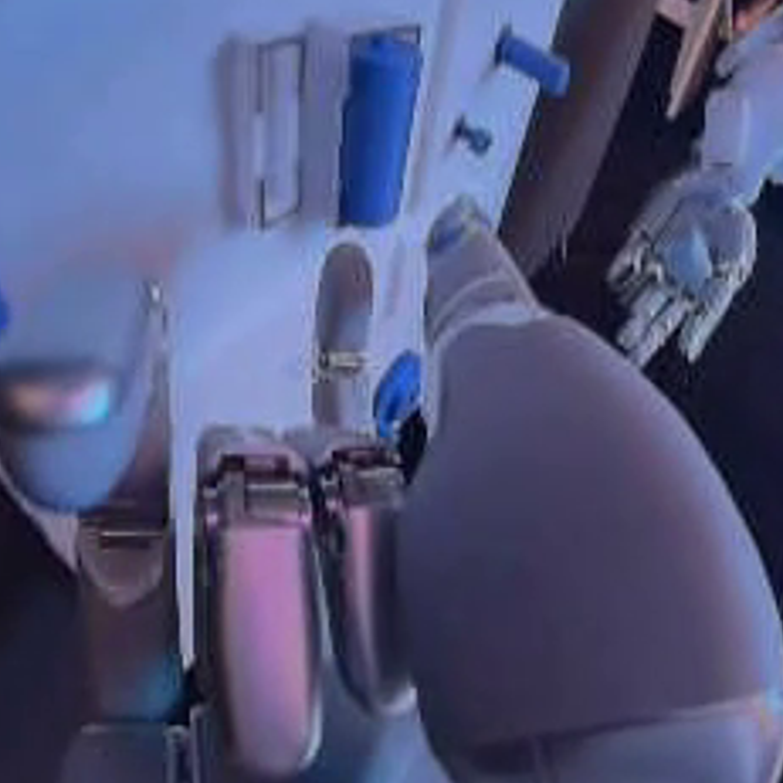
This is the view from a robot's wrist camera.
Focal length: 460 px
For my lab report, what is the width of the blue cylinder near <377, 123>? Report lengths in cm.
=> approximately 2.6 cm
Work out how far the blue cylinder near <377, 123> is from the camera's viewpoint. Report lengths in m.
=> approximately 0.158 m
